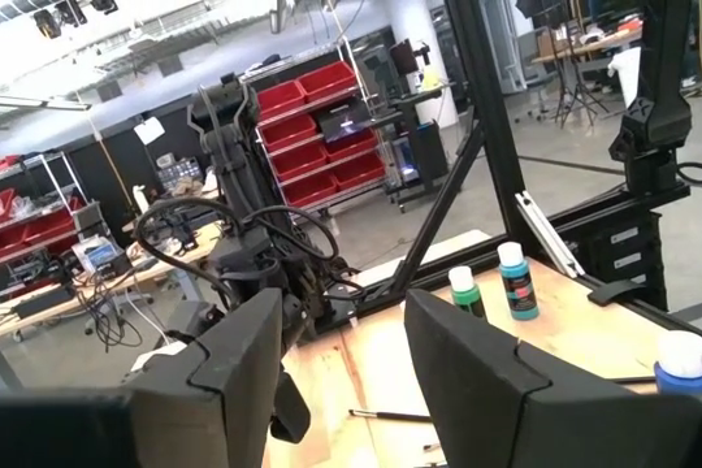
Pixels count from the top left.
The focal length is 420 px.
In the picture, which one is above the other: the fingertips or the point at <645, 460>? the fingertips
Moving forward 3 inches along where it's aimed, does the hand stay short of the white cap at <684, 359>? yes
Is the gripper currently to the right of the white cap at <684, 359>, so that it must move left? no
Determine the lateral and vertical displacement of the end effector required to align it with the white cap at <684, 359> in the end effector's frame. 9.8 inches to the right / 4.8 inches down
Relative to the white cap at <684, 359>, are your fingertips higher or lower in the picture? higher
